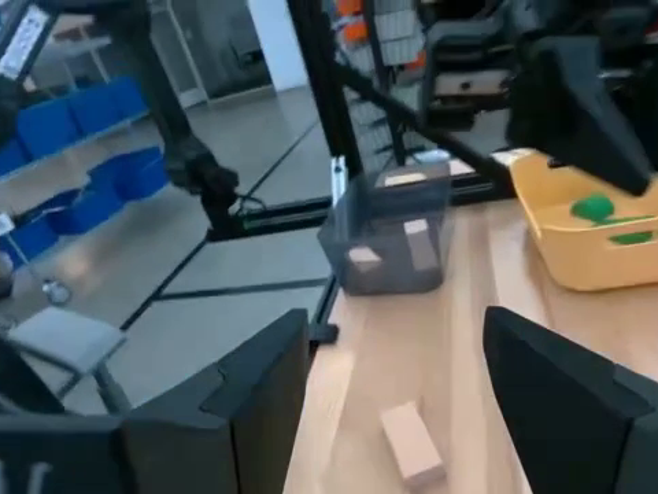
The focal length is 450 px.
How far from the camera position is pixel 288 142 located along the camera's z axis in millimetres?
3658

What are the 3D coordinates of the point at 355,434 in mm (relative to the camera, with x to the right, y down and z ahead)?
(22, 152, 357)

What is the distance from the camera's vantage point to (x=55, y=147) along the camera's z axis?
3041mm

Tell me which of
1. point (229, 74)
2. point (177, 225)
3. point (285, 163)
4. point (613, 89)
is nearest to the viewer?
point (613, 89)

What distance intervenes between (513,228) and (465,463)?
1.080 feet

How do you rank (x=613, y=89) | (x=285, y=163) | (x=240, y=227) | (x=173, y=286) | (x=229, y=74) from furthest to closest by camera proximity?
(x=229, y=74), (x=285, y=163), (x=173, y=286), (x=240, y=227), (x=613, y=89)

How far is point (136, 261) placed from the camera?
2689 mm

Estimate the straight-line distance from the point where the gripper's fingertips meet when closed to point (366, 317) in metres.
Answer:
0.379

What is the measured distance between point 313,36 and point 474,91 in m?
0.381

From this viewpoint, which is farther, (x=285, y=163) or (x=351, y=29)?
(x=285, y=163)

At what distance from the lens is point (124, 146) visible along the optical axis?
368.3 cm

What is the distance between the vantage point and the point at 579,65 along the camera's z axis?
197mm

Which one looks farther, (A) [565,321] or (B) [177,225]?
(B) [177,225]

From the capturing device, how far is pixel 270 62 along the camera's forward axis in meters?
4.842

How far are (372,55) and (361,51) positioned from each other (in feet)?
0.205

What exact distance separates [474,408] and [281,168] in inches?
124.51

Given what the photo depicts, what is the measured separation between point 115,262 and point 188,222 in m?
0.511

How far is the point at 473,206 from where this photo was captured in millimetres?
625

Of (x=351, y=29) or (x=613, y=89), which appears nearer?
(x=613, y=89)

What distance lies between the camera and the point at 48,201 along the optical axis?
10.641 ft

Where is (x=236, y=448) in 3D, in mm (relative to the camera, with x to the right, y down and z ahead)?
(-12, 27, 60)

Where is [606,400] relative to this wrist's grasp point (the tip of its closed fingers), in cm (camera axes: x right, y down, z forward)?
(2.3, 0.2, -4.9)

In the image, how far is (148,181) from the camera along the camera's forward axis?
339.4cm

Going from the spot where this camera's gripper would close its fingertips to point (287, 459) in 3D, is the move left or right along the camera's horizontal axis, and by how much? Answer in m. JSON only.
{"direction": "left", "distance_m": 0.024}

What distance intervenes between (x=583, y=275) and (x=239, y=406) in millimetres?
419

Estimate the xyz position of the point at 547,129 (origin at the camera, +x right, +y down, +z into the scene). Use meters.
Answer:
(0.109, -0.058, 0.214)

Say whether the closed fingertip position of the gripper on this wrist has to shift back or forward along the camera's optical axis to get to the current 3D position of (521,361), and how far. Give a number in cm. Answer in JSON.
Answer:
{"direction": "back", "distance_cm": 2.5}
